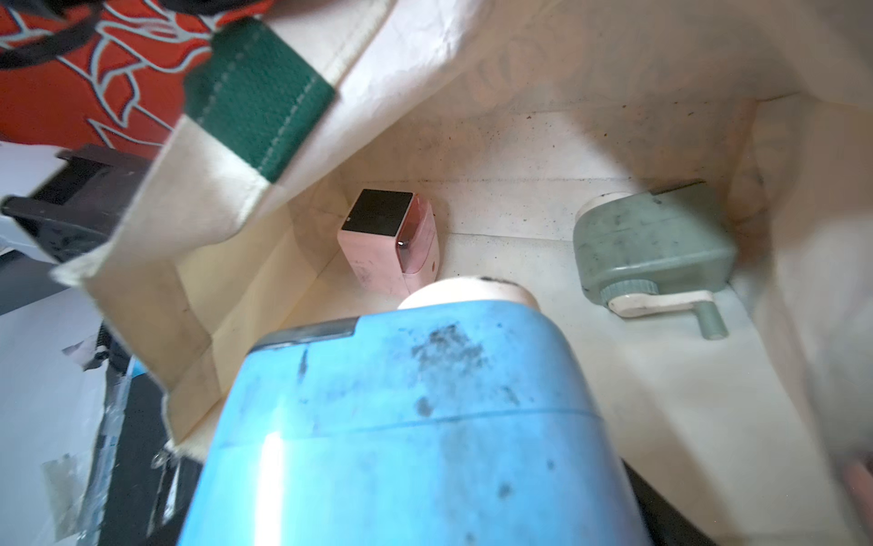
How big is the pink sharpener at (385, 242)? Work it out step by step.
Actual span ≈ 7.9 cm
Edges: (337, 239), (436, 247)
Apparent span = sqrt((436 - 337)^2 + (247 - 239)^2) = 99 px
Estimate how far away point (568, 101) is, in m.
0.21
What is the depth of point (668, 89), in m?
0.18
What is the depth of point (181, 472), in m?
0.23
